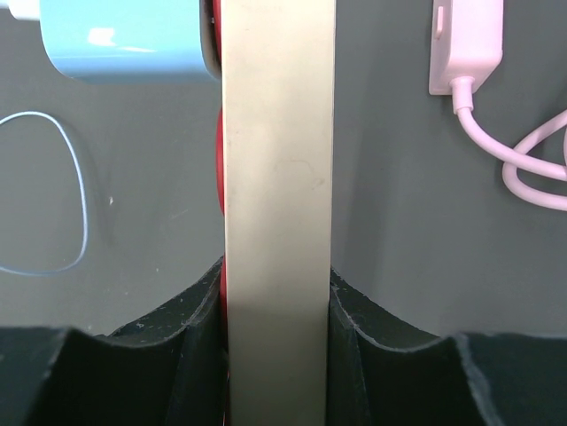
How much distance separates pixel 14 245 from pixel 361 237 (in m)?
0.32

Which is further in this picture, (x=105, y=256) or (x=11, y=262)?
(x=11, y=262)

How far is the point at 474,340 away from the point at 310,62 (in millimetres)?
73

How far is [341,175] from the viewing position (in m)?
0.24

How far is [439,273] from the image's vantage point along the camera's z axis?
0.692 ft

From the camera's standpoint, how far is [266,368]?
0.320 feet

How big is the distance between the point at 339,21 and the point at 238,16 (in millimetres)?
203

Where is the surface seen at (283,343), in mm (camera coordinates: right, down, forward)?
(0, 36, 97)

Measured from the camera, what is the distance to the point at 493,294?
200mm

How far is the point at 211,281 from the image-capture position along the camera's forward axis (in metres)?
0.11

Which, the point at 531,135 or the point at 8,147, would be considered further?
the point at 8,147

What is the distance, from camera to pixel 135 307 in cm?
27.6

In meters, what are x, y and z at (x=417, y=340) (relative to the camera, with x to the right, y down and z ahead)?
(0.027, 0.025, 0.068)

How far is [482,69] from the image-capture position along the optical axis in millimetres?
187

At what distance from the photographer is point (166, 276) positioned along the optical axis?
0.27 metres

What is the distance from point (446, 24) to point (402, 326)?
7.46 inches

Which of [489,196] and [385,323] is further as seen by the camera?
[489,196]

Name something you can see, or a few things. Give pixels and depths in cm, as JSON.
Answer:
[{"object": "socket strip", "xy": [278, 161], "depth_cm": 8.9}, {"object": "blue plug", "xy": [133, 40], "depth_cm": 8.9}, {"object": "pink charger", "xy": [465, 44], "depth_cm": 18.3}]
